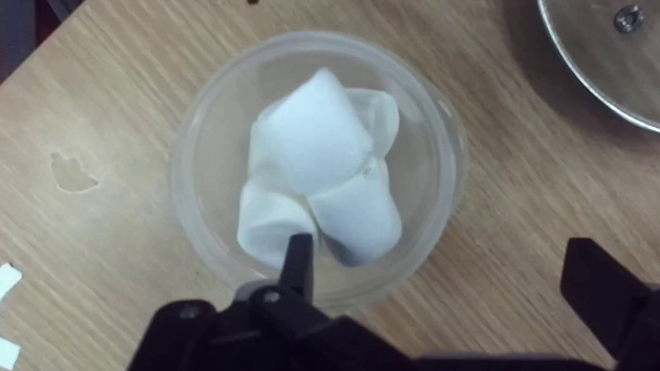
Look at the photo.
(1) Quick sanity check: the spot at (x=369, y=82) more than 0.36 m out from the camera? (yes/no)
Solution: no
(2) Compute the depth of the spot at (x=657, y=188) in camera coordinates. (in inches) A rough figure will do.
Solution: Somewhere near 8 in.
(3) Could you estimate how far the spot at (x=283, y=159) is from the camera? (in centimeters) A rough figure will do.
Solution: 15 cm or so.
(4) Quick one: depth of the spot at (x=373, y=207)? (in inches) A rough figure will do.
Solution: That's 6 in.
